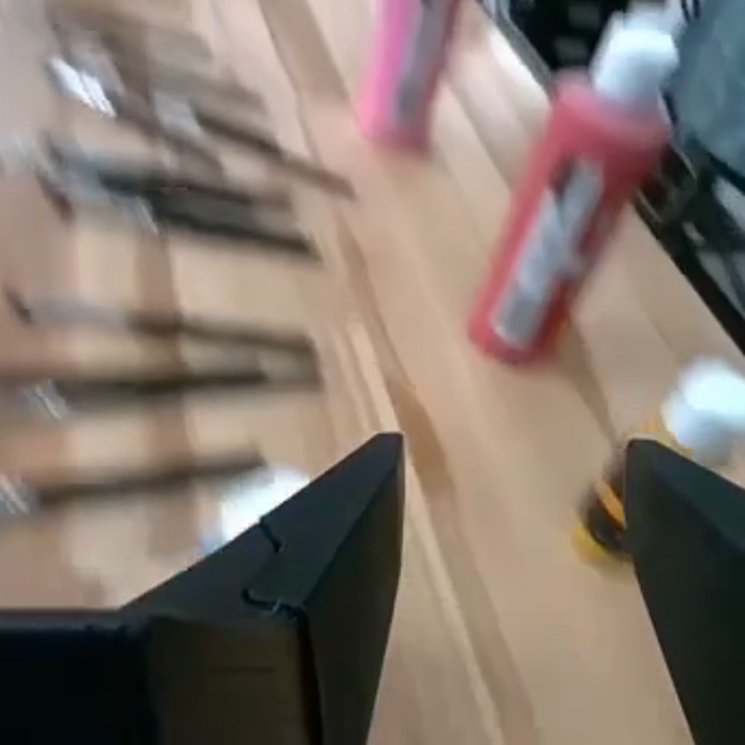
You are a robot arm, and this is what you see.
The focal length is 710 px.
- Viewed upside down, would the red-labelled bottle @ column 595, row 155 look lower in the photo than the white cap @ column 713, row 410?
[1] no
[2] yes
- [2]
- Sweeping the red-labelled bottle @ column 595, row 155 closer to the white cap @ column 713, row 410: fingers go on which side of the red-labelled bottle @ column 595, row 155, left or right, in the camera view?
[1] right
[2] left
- [2]
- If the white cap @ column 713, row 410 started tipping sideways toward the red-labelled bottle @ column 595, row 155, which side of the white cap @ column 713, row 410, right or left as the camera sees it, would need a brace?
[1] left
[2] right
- [1]
